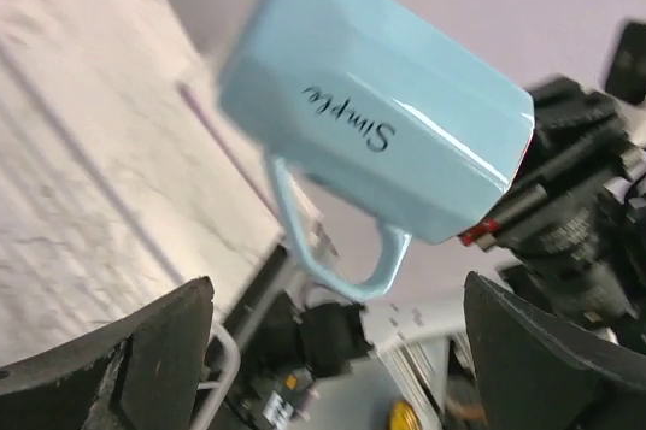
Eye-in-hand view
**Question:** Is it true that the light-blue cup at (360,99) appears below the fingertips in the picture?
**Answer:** No.

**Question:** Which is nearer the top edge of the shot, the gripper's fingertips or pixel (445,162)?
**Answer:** Pixel (445,162).

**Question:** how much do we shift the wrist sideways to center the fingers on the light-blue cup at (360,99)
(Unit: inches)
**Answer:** Right: 0.3 in.

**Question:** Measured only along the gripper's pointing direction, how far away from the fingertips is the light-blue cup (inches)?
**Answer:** 2.1 in.

